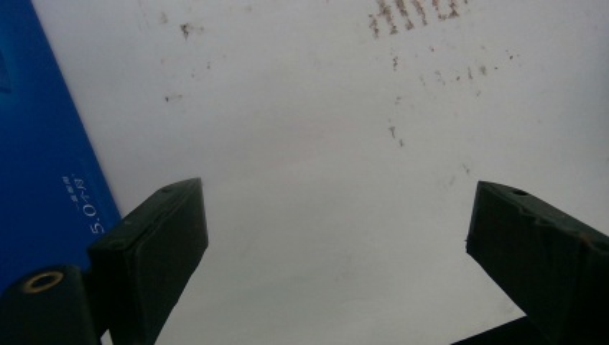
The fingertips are 0.091 m off the table.
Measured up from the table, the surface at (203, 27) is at 0.000 m.
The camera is 0.201 m above the table.
